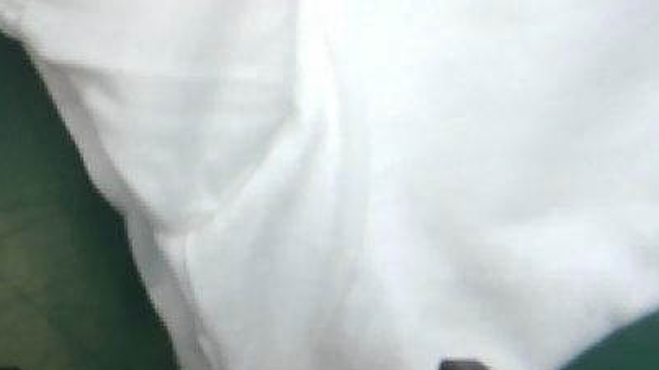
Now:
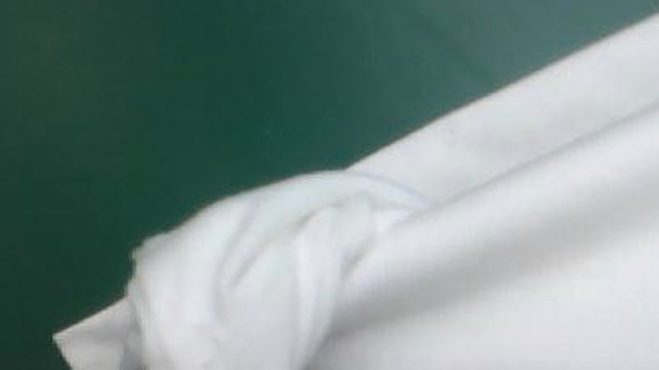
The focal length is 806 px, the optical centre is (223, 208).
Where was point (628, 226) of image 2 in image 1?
out of view
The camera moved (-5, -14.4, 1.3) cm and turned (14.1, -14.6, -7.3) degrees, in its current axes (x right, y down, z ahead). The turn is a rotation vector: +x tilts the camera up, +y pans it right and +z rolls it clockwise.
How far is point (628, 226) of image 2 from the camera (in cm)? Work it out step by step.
In image 1: out of view, so can't triangulate
Depth ≈ 12.2 cm
